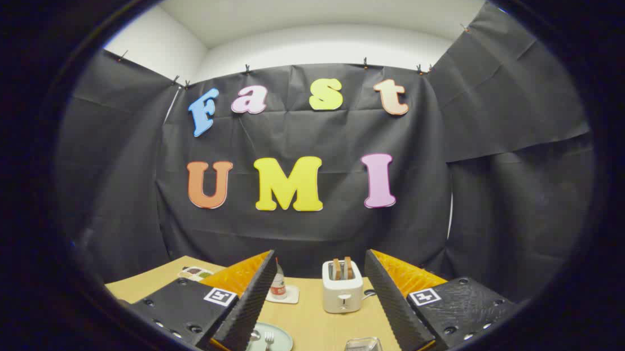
farthest of the surface at x=320, y=176 and the boxy toaster at x=342, y=294 ... The surface at x=320, y=176
distant one of the surface at x=256, y=61, the surface at x=220, y=252 ... The surface at x=256, y=61
spatial distance the boxy toaster at x=342, y=294 to the surface at x=312, y=243 ... 43.5 cm
the surface at x=414, y=90 or the surface at x=204, y=100 in front ... The surface at x=414, y=90
